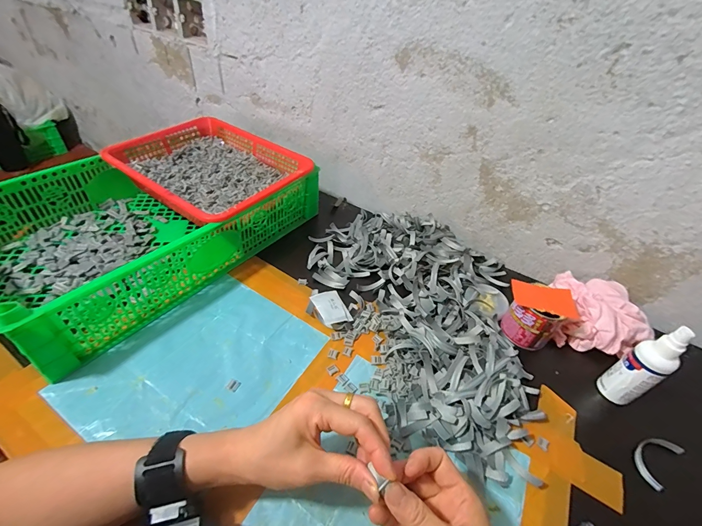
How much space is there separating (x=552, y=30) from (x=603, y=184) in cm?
21.3

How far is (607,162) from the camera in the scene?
1.477 feet

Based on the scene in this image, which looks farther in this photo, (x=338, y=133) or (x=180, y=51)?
(x=180, y=51)

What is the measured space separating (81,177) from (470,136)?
24.97 inches

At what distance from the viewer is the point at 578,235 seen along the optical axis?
518mm

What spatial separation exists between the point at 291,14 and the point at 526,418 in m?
0.701

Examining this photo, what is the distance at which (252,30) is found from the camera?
621 mm

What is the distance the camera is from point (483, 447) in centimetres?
36.3

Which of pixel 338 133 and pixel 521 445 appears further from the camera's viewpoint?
pixel 338 133

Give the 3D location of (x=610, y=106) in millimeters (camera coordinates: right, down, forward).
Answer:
(325, -197, 419)

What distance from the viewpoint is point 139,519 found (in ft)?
0.916

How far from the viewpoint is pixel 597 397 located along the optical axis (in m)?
0.452

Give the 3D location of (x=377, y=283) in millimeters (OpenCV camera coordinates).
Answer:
(43, 33, 533)

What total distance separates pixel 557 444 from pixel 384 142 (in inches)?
20.08

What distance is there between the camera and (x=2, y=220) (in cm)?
48.3

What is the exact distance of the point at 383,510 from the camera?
251 millimetres

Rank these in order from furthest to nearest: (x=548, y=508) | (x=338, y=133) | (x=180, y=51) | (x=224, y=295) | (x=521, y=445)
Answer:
(x=180, y=51) > (x=338, y=133) > (x=224, y=295) > (x=521, y=445) > (x=548, y=508)

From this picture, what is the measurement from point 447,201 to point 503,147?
0.128 metres

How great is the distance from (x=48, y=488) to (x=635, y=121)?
69.2 centimetres

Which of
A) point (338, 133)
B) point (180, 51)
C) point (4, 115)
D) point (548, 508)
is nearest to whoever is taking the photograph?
point (548, 508)

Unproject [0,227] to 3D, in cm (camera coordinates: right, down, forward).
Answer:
(-50.9, -5.2, 48.6)

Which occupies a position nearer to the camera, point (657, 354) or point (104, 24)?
point (657, 354)

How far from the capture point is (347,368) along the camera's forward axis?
0.422 metres
